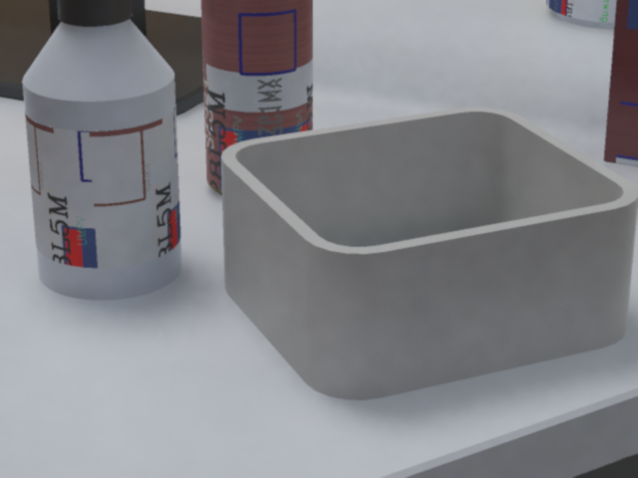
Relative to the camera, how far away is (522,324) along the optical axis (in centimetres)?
59.5

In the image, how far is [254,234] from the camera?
0.62 metres

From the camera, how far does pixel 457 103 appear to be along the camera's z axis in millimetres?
888

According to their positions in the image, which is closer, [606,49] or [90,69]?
[90,69]

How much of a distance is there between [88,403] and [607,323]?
20.5cm

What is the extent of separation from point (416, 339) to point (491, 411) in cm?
3.9

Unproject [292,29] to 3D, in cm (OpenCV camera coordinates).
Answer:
(-1.2, -9.7, 72.0)

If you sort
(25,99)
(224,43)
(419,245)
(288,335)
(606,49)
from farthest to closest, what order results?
1. (606,49)
2. (224,43)
3. (25,99)
4. (288,335)
5. (419,245)

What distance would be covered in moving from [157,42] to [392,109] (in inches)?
6.78

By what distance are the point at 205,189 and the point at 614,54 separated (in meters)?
0.22

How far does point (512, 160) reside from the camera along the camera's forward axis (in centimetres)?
69.0

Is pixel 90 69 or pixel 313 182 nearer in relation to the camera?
pixel 90 69

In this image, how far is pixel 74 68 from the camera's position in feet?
2.04

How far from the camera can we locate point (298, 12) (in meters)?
0.72

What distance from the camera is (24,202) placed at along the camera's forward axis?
0.75 m

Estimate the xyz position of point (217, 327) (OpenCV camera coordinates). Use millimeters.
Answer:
(-41, 36, 633)

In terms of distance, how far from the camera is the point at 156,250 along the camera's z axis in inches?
25.86
